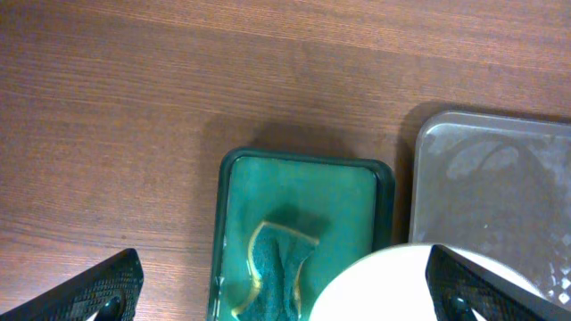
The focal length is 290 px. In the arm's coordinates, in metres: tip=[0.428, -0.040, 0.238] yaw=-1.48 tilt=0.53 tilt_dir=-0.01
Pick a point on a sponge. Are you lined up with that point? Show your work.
Sponge: at (280, 248)
Spot straight below the gripper: (271, 205)
Gap right in the image ≈ 0.010 m
Gap up in the image ≈ -0.044 m
Image right, in the arm's axes = (cos(yaw), sin(yaw)) = (cos(-1.48), sin(-1.48)) = (0.091, -0.996)
Image up, in the arm's axes = (-sin(yaw), cos(yaw)) = (0.996, 0.091)
Move = gap right · image right + gap up · image up = 0.010 · (0.091, -0.996) + (-0.044) · (0.996, 0.091) = (-0.043, -0.014) m
Goal = tip + move = (0.428, -0.040) + (-0.043, -0.014) = (0.385, -0.054) m
Length of the move = √((-0.043)² + (-0.014)²) = 0.045 m
Lined up (within 0.02 m)? 0.045 ≥ 0.02, so no
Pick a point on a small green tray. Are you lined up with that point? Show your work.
Small green tray: at (373, 165)
Spot straight below the gripper: (271, 205)
Gap right in the image ≈ 0.114 m
Gap up in the image ≈ 0.048 m
Image right, in the arm's axes = (cos(yaw), sin(yaw)) = (cos(-1.48), sin(-1.48)) = (0.091, -0.996)
Image up, in the arm's axes = (-sin(yaw), cos(yaw)) = (0.996, 0.091)
Move = gap right · image right + gap up · image up = 0.114 · (0.091, -0.996) + 0.048 · (0.996, 0.091) = (0.058, -0.109) m
Goal = tip + move = (0.428, -0.040) + (0.058, -0.109) = (0.486, -0.149) m
Length of the move = √(0.058² + (-0.109)²) = 0.123 m
Lined up (within 0.02 m)? 0.123 ≥ 0.02, so no
